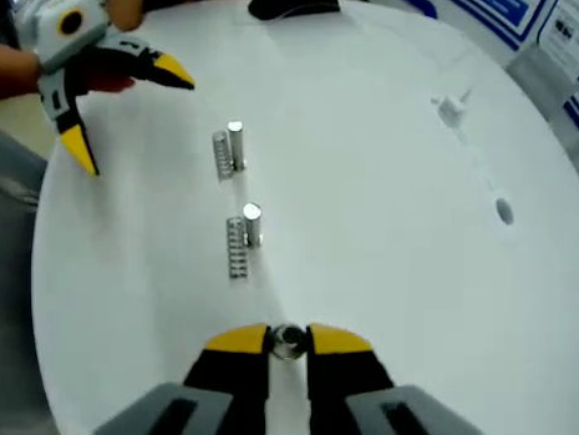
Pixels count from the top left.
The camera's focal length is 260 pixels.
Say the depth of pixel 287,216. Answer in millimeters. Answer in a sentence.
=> The camera sees pixel 287,216 at a depth of 239 mm.
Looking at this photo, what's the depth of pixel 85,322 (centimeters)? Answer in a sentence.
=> Seen from the camera, pixel 85,322 lies at a depth of 17.0 cm.
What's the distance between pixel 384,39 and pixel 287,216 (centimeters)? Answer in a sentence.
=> The real-world distance between pixel 384,39 and pixel 287,216 is approximately 47.7 cm.
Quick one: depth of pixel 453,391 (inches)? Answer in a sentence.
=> Measured from the camera, pixel 453,391 is 7.0 in away.
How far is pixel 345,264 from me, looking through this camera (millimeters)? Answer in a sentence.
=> Relative to the camera, pixel 345,264 sits at a depth of 225 mm.
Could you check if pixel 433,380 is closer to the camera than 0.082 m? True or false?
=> false
